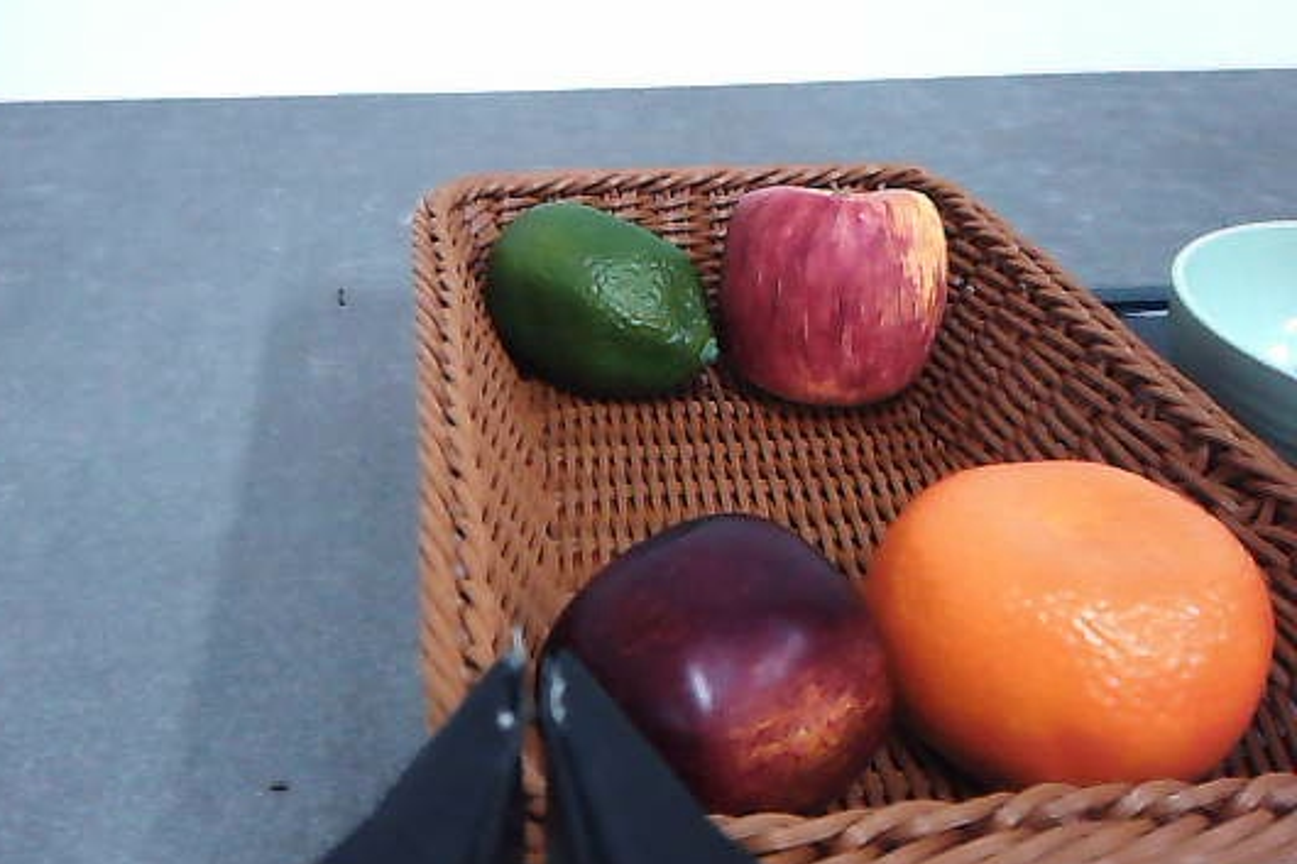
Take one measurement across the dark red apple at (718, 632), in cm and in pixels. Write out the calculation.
Actual span ≈ 5.9 cm
Opposite edges: (635, 546), (857, 778)
Span in pixels = √((857 − 635)² + (778 − 546)²) = 321 px
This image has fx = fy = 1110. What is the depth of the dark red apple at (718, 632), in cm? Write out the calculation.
Depth = focal length × actual span ÷ span in pixels = 1110 × 5.9 ÷ 321 = 20.4 cm
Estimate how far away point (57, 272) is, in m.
0.480
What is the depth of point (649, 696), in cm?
19.8
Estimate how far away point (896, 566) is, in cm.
23.6
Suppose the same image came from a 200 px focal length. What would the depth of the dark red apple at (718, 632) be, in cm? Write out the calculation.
Depth = focal length × actual span ÷ span in pixels = 200 × 5.9 ÷ 321 = 3.7 cm
